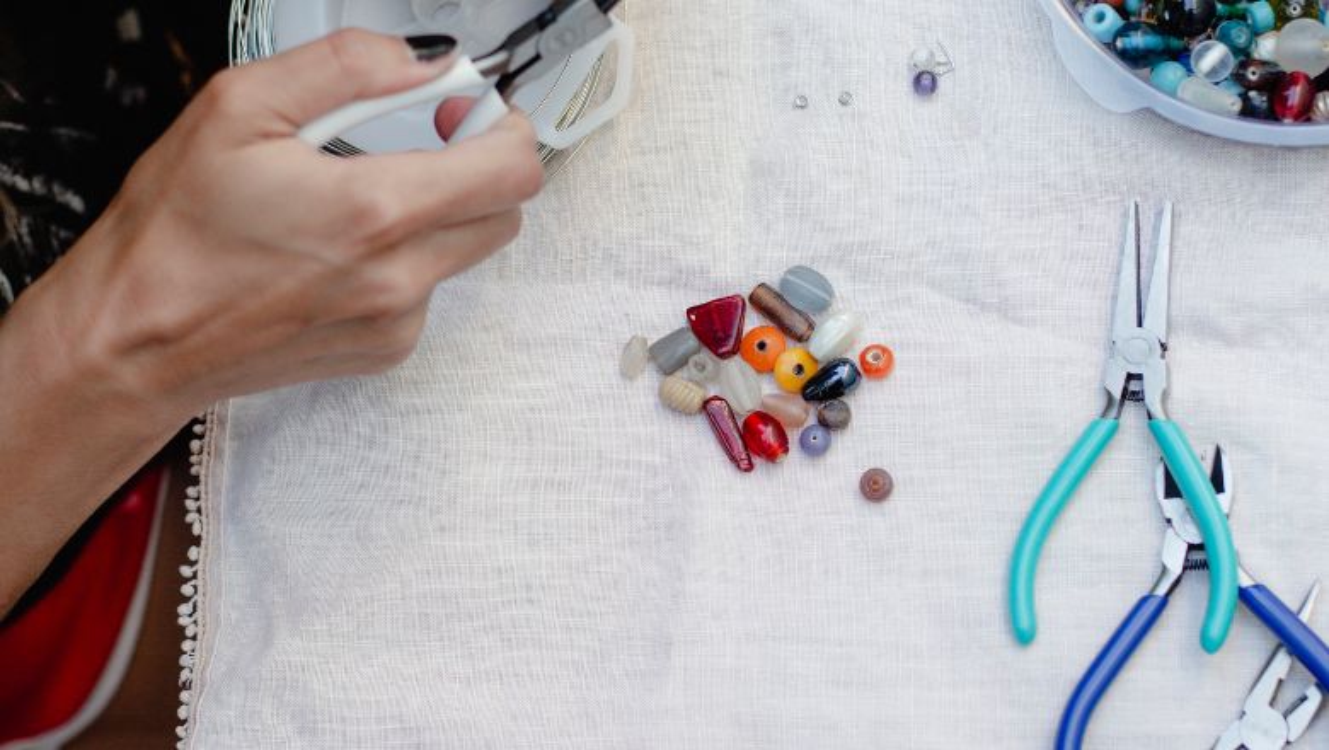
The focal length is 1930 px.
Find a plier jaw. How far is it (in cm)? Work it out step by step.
Position in the image: (1140, 323)
Endpoints: (1118, 416), (1139, 205)
Span in pixels = √((1139 - 1118)² + (416 - 205)²) = 212 px
Actual span ≈ 6.2 cm
Depth = focal length · actual span / span in pixels = 1930 · 6.2 / 212 = 56.4 cm
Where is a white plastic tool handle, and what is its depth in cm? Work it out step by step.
Position in the image: (413, 98)
Endpoints: (300, 128), (496, 91)
Span in pixels = √((496 - 300)² + (128 - 91)²) = 199 px
Actual span ≈ 5.0 cm
Depth = focal length · actual span / span in pixels = 1930 · 5.0 / 199 = 48.5 cm
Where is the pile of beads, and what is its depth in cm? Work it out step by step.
Position in the image: (759, 351)
Endpoints: (626, 375), (891, 358)
Span in pixels = √((891 - 626)² + (375 - 358)²) = 266 px
Actual span ≈ 8.0 cm
Depth = focal length · actual span / span in pixels = 1930 · 8.0 / 266 = 58.0 cm
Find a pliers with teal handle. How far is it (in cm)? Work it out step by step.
Position in the image: (1178, 452)
Endpoints: (1137, 207), (1205, 650)
Span in pixels = √((1205 - 1137)² + (650 - 207)²) = 448 px
Actual span ≈ 13.0 cm
Depth = focal length · actual span / span in pixels = 1930 · 13.0 / 448 = 56.0 cm
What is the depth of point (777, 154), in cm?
58.9
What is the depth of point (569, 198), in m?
0.588
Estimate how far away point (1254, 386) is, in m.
0.572
